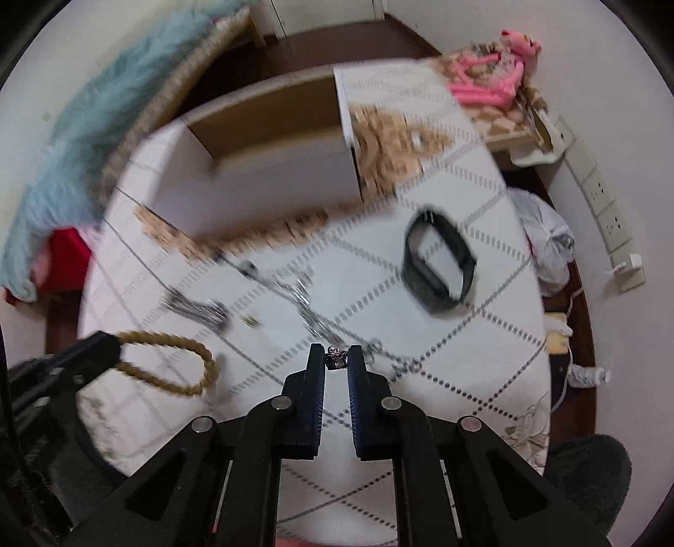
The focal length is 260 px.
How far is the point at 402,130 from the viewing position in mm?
227

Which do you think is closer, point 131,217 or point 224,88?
point 131,217

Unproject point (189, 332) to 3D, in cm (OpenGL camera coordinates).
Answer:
(-13.2, -4.2, -20.7)

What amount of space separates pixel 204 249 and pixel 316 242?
115 mm

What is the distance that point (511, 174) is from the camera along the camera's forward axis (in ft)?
1.942

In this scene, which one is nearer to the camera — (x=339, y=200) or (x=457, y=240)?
(x=457, y=240)

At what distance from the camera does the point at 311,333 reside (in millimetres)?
185

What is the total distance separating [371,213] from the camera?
0.204 m

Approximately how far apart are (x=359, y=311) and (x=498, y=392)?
11.9 cm

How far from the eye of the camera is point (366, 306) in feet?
0.600

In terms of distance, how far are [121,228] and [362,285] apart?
36.7 cm

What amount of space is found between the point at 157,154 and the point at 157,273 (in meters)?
0.255

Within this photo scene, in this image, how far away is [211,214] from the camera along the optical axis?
0.199m

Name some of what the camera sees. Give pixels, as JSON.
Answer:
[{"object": "silver chain", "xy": [336, 355]}]

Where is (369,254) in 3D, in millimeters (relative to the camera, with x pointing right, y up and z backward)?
(25, 24, -194)

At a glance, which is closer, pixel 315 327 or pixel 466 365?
pixel 466 365

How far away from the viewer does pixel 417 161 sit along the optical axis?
21.1cm

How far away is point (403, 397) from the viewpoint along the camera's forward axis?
159mm
